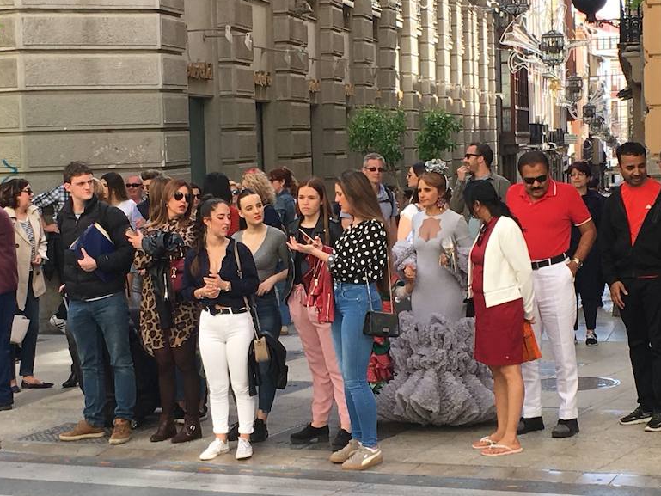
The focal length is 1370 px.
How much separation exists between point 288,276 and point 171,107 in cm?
949

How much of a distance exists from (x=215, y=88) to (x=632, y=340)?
13.0 metres

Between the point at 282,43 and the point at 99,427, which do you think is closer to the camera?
the point at 99,427

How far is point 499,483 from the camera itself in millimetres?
8402

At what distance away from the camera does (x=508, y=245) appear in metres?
9.11

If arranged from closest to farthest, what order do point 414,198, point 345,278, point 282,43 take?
point 345,278 < point 414,198 < point 282,43

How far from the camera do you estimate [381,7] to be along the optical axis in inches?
1348

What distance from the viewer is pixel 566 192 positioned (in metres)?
9.80

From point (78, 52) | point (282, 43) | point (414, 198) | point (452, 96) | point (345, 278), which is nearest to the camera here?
point (345, 278)

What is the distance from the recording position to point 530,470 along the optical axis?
341 inches

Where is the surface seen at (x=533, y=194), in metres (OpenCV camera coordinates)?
(1.46, -0.38, 9.84)

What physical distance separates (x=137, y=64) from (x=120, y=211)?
8.62 metres

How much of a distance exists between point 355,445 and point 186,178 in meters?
11.0

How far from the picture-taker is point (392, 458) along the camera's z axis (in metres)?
9.20

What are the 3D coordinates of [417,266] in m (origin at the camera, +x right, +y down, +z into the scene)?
(0.64, 0.14, 10.06)

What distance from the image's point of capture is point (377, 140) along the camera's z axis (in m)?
29.4

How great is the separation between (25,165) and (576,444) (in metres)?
10.8

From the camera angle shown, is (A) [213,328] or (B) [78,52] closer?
(A) [213,328]

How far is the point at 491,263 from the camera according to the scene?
9.13 metres

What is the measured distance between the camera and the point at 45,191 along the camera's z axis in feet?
59.5

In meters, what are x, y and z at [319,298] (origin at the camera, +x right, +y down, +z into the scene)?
(-0.08, 0.34, 9.27)

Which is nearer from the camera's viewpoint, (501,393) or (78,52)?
(501,393)

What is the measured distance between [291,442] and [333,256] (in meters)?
1.61
